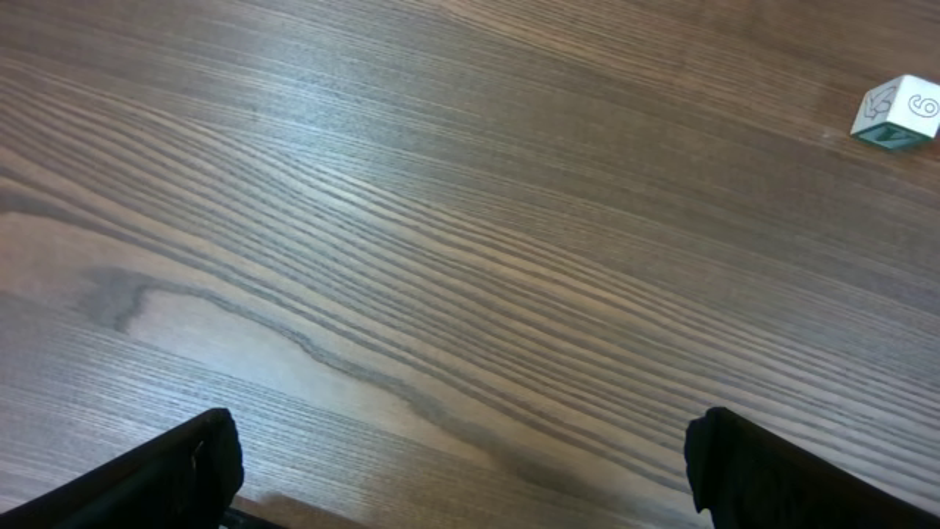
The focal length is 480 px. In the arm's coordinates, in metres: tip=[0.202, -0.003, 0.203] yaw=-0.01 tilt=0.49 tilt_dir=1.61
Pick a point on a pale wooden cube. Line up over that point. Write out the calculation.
Pale wooden cube: at (899, 112)
Going straight down, the gripper lands at: (479, 329)
Gap right in the image: about 0.247 m
Gap up in the image: about 0.132 m
Image right, in the arm's axes = (cos(yaw), sin(yaw)) = (cos(-0.01), sin(-0.01)) = (1.000, -0.010)
Image up, in the arm's axes = (-sin(yaw), cos(yaw)) = (0.010, 1.000)
Move = gap right * image right + gap up * image up = 0.247 * (1.000, -0.010) + 0.132 * (0.010, 1.000) = (0.248, 0.130) m
Goal = tip + move = (0.202, -0.003) + (0.248, 0.130) = (0.450, 0.127) m
Distance to move = sqrt(0.248^2 + 0.130^2) = 0.280 m
Lined up before the move (within 0.02 m)? 0.280 >= 0.02, so no
